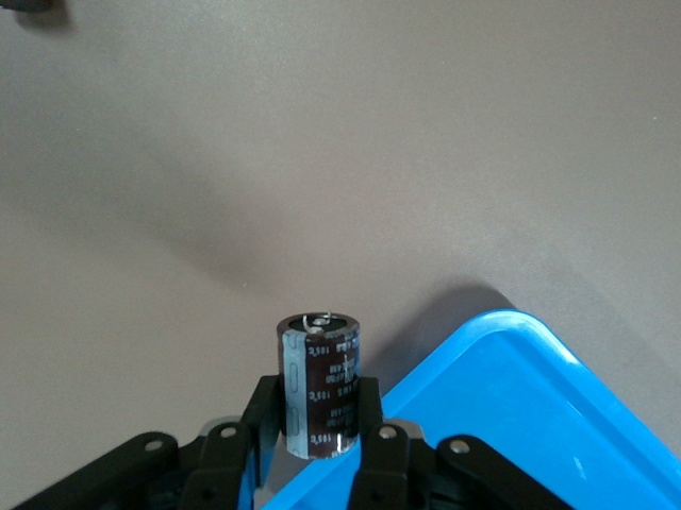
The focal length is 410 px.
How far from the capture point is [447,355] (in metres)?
0.245

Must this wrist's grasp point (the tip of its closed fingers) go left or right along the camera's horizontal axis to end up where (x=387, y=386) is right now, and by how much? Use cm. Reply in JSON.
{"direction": "right", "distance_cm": 4.1}

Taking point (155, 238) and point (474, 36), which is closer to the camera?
point (474, 36)

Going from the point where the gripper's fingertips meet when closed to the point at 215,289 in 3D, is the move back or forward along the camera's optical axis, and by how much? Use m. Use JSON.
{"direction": "forward", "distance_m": 0.103}

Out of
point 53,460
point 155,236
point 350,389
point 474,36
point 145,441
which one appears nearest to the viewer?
point 145,441

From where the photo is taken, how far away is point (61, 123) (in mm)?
242

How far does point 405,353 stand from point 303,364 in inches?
6.04

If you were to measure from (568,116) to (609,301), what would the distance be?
0.410ft

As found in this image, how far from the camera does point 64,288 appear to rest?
26.5 cm

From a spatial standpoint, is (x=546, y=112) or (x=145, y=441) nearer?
(x=145, y=441)

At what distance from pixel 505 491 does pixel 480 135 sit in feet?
0.676

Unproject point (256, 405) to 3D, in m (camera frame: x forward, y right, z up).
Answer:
(0.137, -0.029, -0.049)

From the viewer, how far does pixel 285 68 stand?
0.778 ft

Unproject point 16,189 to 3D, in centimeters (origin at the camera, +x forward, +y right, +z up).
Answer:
(25.0, -20.0, 4.3)

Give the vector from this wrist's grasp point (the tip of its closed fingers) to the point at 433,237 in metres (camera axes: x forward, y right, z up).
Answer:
(0.098, 0.067, 0.076)

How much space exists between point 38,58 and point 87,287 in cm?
13.7

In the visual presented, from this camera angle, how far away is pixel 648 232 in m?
0.263

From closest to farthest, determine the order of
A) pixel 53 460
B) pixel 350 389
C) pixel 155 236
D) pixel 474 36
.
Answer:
pixel 350 389, pixel 474 36, pixel 155 236, pixel 53 460

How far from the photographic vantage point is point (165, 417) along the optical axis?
0.288 meters

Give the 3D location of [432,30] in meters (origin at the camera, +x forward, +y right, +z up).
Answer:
(0.234, 0.051, 0.131)

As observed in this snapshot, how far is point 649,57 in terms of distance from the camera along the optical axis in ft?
0.784

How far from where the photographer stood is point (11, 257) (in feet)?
0.852

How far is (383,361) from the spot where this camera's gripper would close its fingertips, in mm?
123

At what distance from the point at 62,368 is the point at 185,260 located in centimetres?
11.8

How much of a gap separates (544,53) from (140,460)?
274mm

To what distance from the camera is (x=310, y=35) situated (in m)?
0.233

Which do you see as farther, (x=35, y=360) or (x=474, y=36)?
(x=35, y=360)
